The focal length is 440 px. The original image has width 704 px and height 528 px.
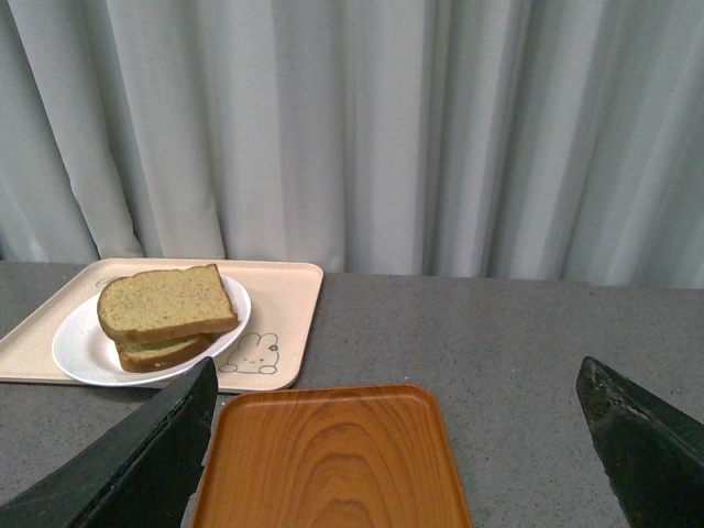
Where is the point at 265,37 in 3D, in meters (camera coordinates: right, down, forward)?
(-0.102, -0.273, 0.514)

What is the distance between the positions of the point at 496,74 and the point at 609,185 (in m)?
0.24

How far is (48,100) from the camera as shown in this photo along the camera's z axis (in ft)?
1.80

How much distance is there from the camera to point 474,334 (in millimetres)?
556

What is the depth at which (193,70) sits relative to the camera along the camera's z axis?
555 mm

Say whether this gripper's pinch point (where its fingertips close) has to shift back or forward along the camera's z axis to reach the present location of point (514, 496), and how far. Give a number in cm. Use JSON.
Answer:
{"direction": "forward", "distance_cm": 26.7}

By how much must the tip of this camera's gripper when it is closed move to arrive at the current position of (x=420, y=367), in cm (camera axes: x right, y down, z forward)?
(7.1, 9.1, 40.3)

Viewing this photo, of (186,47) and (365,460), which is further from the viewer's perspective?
(186,47)

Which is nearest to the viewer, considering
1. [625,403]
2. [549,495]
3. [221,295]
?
[625,403]

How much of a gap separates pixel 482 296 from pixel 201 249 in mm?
433

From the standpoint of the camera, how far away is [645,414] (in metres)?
0.08

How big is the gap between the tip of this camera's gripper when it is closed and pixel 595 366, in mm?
45

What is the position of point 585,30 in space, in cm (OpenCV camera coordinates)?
(27.7, -28.4, 51.5)

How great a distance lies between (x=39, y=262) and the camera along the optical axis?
72.9 centimetres

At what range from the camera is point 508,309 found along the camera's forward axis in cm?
60.5

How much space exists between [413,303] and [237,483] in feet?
1.10

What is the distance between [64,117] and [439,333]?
0.56 meters

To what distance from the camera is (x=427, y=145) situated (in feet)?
1.97

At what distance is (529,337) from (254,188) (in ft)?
1.38

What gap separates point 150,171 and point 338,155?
0.26 metres

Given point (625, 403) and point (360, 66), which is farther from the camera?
point (360, 66)

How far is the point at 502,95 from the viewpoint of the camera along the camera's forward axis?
55.7 cm

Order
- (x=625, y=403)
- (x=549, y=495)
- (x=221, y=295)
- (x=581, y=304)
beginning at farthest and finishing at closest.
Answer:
(x=581, y=304)
(x=221, y=295)
(x=549, y=495)
(x=625, y=403)

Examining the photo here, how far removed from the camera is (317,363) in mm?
512

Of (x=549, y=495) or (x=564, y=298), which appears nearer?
(x=549, y=495)

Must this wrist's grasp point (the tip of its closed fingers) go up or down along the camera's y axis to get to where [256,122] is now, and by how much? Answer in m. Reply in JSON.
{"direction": "up", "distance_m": 0.214}

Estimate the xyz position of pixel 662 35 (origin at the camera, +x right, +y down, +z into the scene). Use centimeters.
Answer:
(37.4, -28.2, 52.4)
